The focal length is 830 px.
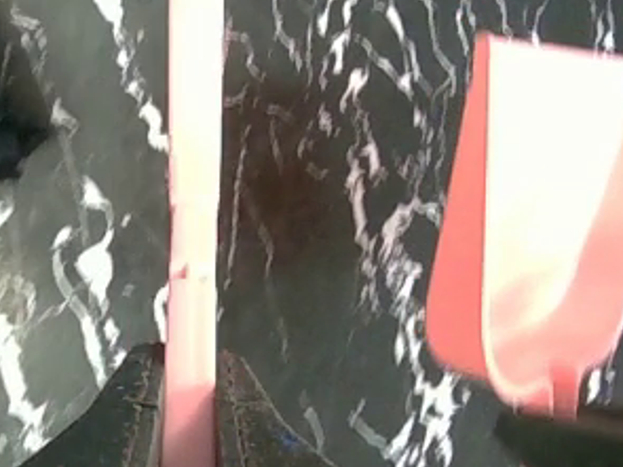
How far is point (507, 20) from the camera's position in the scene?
477 mm

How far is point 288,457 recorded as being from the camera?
9.2cm

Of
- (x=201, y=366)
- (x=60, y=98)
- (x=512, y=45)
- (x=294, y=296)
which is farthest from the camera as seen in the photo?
(x=294, y=296)

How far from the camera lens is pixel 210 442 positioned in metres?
0.12

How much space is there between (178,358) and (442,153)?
13.73 inches

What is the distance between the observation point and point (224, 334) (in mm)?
376

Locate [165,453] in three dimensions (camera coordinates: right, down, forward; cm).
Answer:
(-2.1, 3.2, 11.7)

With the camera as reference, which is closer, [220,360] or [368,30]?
[220,360]

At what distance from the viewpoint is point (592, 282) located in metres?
0.39

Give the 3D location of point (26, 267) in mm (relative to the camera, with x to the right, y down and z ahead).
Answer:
(-109, 13, 306)

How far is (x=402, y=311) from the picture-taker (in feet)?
1.49

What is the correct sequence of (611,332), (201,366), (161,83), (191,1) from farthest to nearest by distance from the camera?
(611,332)
(161,83)
(191,1)
(201,366)

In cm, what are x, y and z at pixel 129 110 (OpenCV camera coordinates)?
(-7.3, -4.9, 32.8)

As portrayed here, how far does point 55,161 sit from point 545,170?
18.7 cm

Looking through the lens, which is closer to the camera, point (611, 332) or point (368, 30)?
point (611, 332)

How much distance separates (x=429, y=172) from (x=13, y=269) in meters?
0.23

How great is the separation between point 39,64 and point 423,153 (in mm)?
218

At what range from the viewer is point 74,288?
32.1 centimetres

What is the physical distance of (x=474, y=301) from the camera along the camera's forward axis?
28.3 cm

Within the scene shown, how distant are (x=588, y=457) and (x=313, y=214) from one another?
0.529 ft

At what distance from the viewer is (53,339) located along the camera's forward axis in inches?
12.51

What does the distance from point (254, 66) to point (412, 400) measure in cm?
21.3

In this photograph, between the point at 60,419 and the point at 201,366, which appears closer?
the point at 201,366
